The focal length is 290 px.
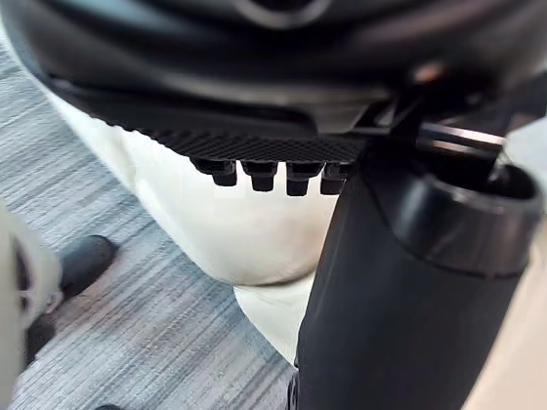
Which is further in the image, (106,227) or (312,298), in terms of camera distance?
(106,227)

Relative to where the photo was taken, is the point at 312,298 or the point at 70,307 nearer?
the point at 312,298

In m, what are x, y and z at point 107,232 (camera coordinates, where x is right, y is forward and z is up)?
(-0.314, 0.568, -0.054)

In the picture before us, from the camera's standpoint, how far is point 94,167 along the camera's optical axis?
0.591 m

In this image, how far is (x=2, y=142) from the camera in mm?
568

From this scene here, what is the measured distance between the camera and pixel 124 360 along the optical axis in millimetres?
524

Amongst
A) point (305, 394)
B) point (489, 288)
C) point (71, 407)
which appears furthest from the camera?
point (71, 407)

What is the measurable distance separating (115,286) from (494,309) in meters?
0.618

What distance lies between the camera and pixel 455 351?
51mm

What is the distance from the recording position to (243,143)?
2.54 inches

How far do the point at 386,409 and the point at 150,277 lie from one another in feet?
1.909

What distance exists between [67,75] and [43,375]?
650 mm

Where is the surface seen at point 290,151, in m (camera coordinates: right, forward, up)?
(0.004, 0.069, 0.012)

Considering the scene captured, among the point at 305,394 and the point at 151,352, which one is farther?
the point at 151,352

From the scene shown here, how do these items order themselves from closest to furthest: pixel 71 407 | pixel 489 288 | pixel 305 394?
pixel 489 288 → pixel 305 394 → pixel 71 407

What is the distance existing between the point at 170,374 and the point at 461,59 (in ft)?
2.092

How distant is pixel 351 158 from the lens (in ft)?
0.233

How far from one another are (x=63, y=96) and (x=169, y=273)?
0.569 metres

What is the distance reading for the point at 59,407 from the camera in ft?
1.595

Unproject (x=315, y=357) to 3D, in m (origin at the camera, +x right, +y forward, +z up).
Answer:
(0.010, 0.068, -0.037)

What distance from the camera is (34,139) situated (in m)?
0.580

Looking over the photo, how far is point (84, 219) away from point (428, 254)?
641 millimetres

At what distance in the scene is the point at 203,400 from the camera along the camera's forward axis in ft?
1.757
